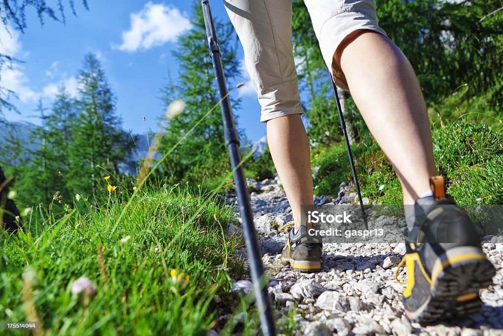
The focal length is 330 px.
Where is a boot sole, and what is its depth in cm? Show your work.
Location: (455, 286)
Edges: (423, 322), (483, 252)
Apparent size = √((483 − 423)² + (322 − 252)²) = 92 px
True size ≈ 12.4 cm
Distance = focal length × true size / apparent size = 330 × 12.4 / 92 = 44.5 cm
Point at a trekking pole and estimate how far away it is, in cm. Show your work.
Location: (349, 150)
Edges: (330, 74), (368, 229)
Apparent size = √((368 − 330)² + (229 − 74)²) = 160 px
True size ≈ 58.4 cm
Distance = focal length × true size / apparent size = 330 × 58.4 / 160 = 120.5 cm
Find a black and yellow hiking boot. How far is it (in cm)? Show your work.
Location: (442, 260)
Edges: (439, 176), (444, 318)
Apparent size = √((444 − 439)² + (318 − 176)²) = 142 px
True size ≈ 19.9 cm
Distance = focal length × true size / apparent size = 330 × 19.9 / 142 = 46.2 cm
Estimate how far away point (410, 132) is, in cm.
49.9
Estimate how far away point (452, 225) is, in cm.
45.8
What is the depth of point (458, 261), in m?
0.428
